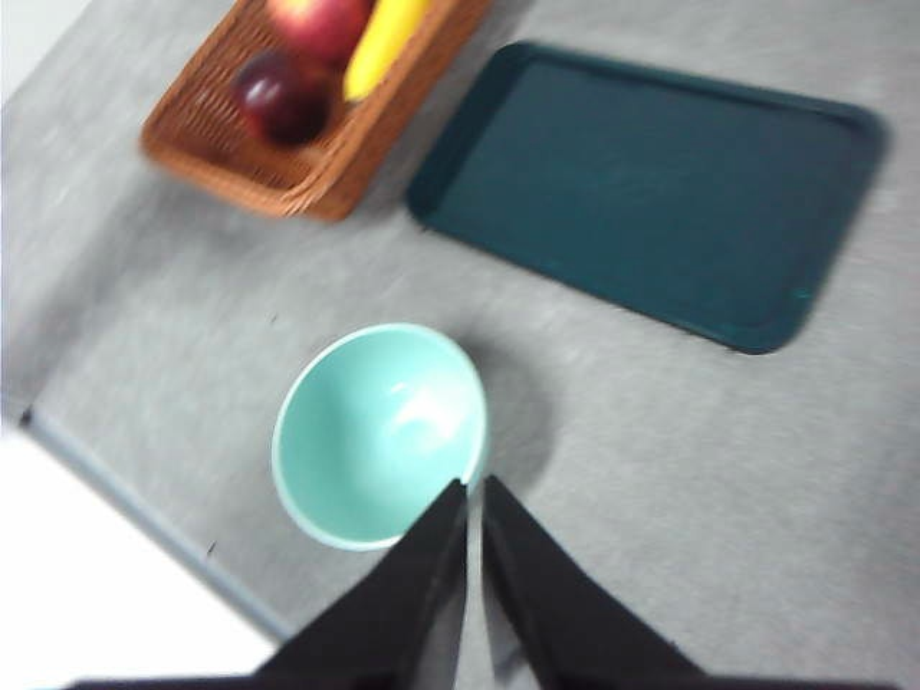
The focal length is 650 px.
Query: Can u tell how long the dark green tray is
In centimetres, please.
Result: 27.0 cm
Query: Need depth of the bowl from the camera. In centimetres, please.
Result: 39.3 cm
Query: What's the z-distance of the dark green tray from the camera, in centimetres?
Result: 39.8 cm
